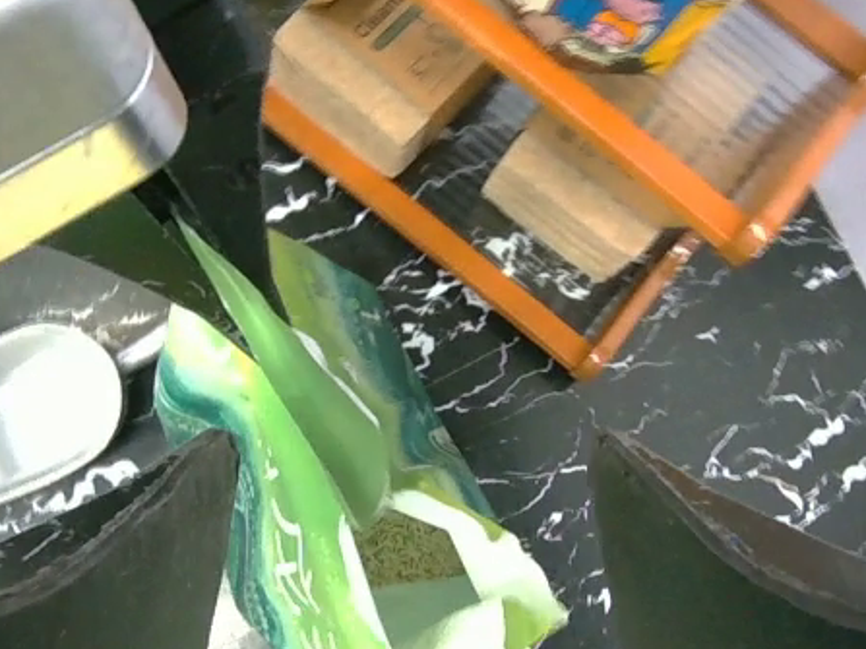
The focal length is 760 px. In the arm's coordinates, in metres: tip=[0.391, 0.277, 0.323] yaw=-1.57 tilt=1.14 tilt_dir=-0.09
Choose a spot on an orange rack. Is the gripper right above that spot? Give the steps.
Orange rack: pixel (737, 212)
Going straight down, the gripper lands at: (328, 522)
Gap right in the image: about 0.175 m
Gap up in the image: about 0.133 m
Image right, in the arm's axes = (cos(yaw), sin(yaw)) = (cos(-1.57), sin(-1.57)) = (0.001, -1.000)
Image up, in the arm's axes = (-sin(yaw), cos(yaw)) = (1.000, 0.001)
Move = gap right * image right + gap up * image up = 0.175 * (0.001, -1.000) + 0.133 * (1.000, 0.001) = (0.133, -0.175) m
Goal = tip + move = (0.391, 0.277) + (0.133, -0.175) = (0.524, 0.102) m
Length of the move = sqrt(0.133^2 + (-0.175)^2) = 0.220 m
Lined up (within 0.02 m)? 0.220 >= 0.02, so no
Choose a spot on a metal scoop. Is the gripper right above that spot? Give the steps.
Metal scoop: pixel (26, 409)
Going straight down, the gripper lands at: (328, 522)
Gap right in the image: about -0.171 m
Gap up in the image: about 0.061 m
Image right, in the arm's axes = (cos(yaw), sin(yaw)) = (cos(-1.57), sin(-1.57)) = (0.001, -1.000)
Image up, in the arm's axes = (-sin(yaw), cos(yaw)) = (1.000, 0.001)
Move = gap right * image right + gap up * image up = -0.171 * (0.001, -1.000) + 0.061 * (1.000, 0.001) = (0.061, 0.171) m
Goal = tip + move = (0.391, 0.277) + (0.061, 0.171) = (0.452, 0.448) m
Length of the move = sqrt(0.061^2 + 0.171^2) = 0.182 m
Lined up (within 0.02 m)? 0.182 >= 0.02, so no
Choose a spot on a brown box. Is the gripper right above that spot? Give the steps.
Brown box: pixel (363, 61)
Going straight down, the gripper lands at: (328, 522)
Gap right in the image: about 0.008 m
Gap up in the image: about 0.252 m
Image right, in the arm's axes = (cos(yaw), sin(yaw)) = (cos(-1.57), sin(-1.57)) = (0.001, -1.000)
Image up, in the arm's axes = (-sin(yaw), cos(yaw)) = (1.000, 0.001)
Move = gap right * image right + gap up * image up = 0.008 * (0.001, -1.000) + 0.252 * (1.000, 0.001) = (0.252, -0.008) m
Goal = tip + move = (0.391, 0.277) + (0.252, -0.008) = (0.643, 0.269) m
Length of the move = sqrt(0.252^2 + (-0.008)^2) = 0.252 m
Lined up (within 0.02 m)? 0.252 >= 0.02, so no
